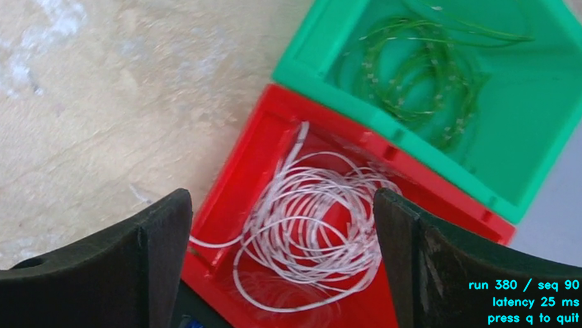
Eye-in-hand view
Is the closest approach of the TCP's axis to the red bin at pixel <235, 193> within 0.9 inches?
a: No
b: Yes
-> a
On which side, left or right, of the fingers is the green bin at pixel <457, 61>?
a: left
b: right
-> b
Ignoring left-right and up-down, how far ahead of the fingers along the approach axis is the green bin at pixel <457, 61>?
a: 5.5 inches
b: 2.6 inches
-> a
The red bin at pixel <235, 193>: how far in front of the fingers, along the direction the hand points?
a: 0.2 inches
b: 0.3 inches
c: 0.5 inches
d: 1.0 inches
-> d
